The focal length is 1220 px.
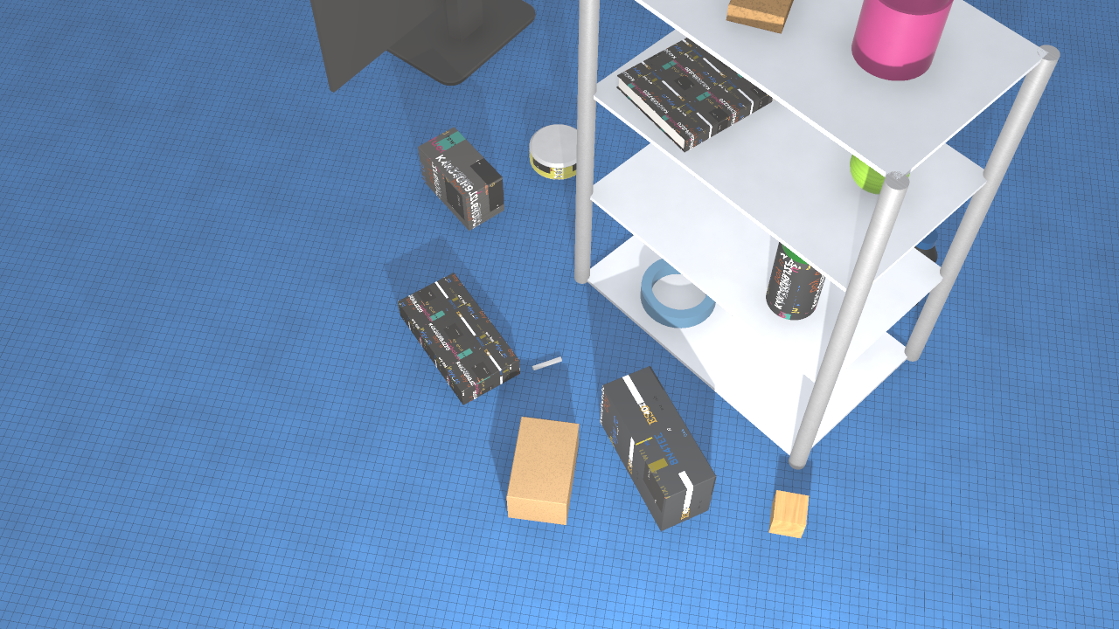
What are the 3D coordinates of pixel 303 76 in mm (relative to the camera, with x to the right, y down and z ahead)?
(-401, -374, 1914)

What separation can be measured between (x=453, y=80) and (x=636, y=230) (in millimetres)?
533

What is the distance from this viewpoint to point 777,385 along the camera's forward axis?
5.230ft

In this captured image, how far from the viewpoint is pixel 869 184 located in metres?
1.277

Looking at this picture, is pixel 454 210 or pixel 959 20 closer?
pixel 959 20

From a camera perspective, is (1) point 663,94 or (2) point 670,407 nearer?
(1) point 663,94

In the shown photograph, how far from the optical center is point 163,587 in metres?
1.447

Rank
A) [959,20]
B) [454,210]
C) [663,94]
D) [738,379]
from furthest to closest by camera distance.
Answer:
[454,210]
[738,379]
[663,94]
[959,20]

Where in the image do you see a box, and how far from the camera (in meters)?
[462,178], 1.700 meters

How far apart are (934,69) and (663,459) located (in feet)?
1.779

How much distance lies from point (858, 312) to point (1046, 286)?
0.585m

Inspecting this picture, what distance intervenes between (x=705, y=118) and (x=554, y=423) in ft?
1.377

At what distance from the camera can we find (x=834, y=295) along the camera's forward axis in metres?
1.454

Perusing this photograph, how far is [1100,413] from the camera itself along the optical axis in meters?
1.578

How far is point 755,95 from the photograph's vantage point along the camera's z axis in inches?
53.58

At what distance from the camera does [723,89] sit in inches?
53.78

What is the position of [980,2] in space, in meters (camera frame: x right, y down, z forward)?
(0.693, -0.515, 2.008)

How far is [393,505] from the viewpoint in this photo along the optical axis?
150.6cm
